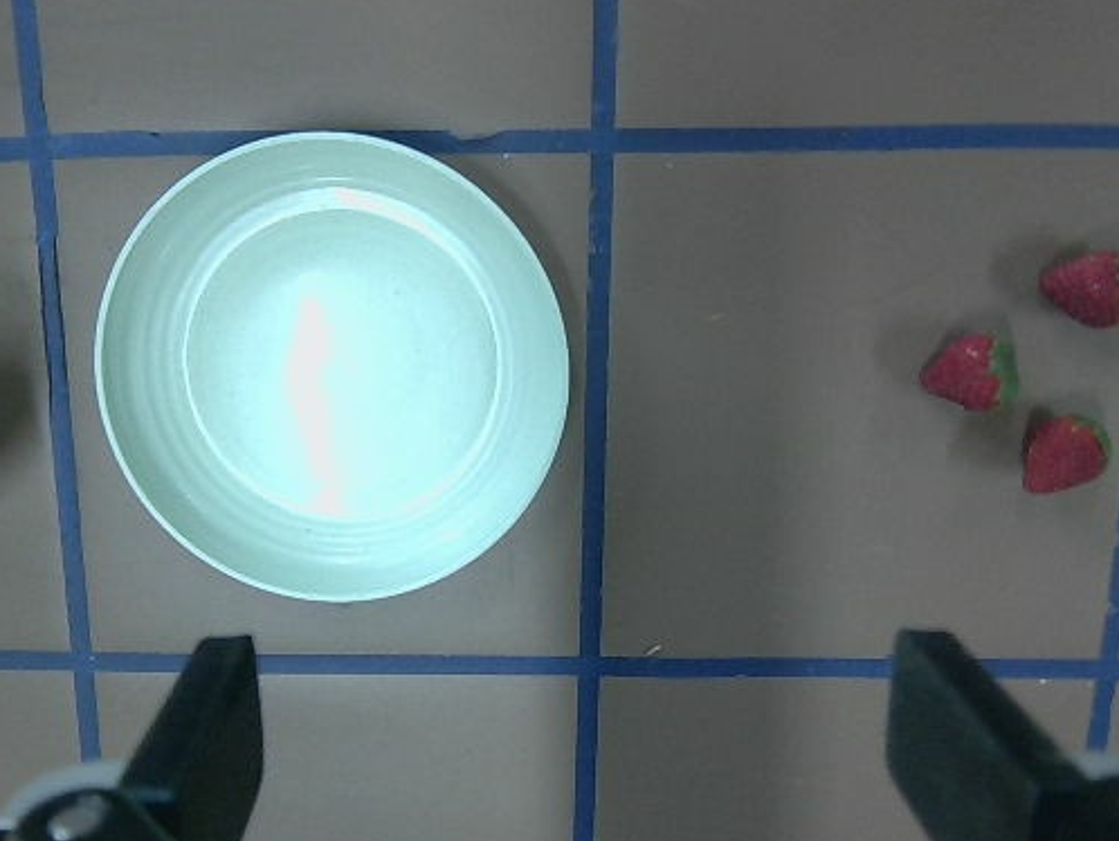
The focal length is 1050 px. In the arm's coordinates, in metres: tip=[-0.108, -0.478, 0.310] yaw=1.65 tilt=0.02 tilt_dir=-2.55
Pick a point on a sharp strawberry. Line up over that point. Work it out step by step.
Sharp strawberry: at (1066, 453)
Where the gripper would land: (545, 362)
Offset right in the picture: about 0.214 m
Offset up in the picture: about -0.040 m
Picture right, in the arm's axes = (cos(yaw), sin(yaw)) = (cos(1.65), sin(1.65)) = (-0.079, 0.997)
Picture up, in the arm's axes = (-sin(yaw), cos(yaw)) = (-0.997, -0.079)
Move = offset right * picture right + offset up * picture up = 0.214 * (-0.079, 0.997) + (-0.040) * (-0.997, -0.079) = (0.023, 0.217) m
Goal = tip + move = (-0.108, -0.478) + (0.023, 0.217) = (-0.085, -0.261) m
Distance to move = sqrt(0.023^2 + 0.217^2) = 0.218 m
Lined up before moving (within 0.02 m)? 0.218 >= 0.02, so no
